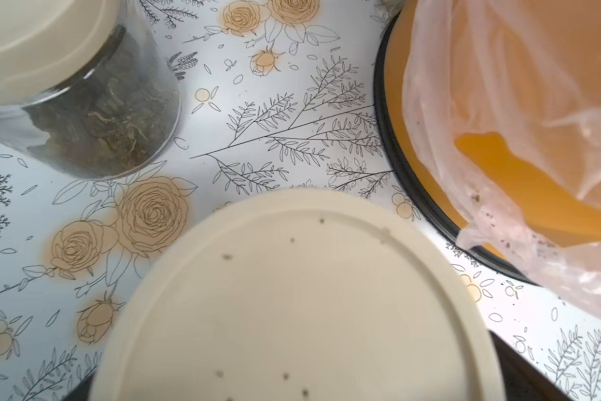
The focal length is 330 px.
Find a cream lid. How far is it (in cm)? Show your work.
Pixel: (306, 287)
Edge pixels: (114, 321), (482, 321)
Size in pixels = 482 − 114 = 368 px
Physical size ≈ 7.7 cm
Distance = focal length × physical size ÷ size in pixels = 330 × 7.7 ÷ 368 = 6.9 cm
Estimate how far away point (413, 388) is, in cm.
6.7
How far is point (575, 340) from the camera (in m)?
0.20
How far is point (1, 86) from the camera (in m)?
0.10
